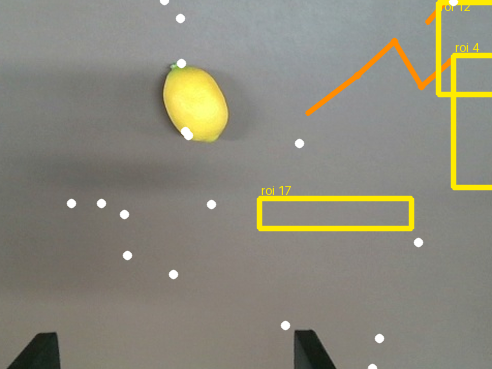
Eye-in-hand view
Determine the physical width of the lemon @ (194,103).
around 0.066 metres
